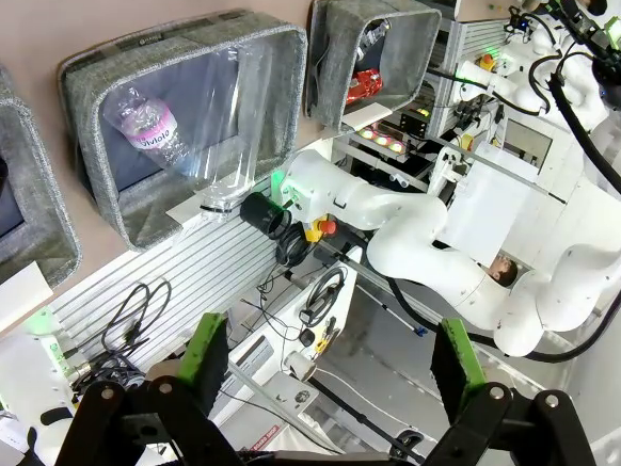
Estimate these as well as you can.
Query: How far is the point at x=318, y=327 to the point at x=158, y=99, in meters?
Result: about 1.286 meters
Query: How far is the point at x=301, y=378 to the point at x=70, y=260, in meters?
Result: about 1.280 meters
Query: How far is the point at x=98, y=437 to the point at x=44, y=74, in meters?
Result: about 0.392 meters
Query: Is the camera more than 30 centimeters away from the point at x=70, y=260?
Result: yep
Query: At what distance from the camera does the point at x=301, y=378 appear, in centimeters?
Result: about 154.7 centimeters
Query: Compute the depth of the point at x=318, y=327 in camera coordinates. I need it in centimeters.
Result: about 158.5 centimeters
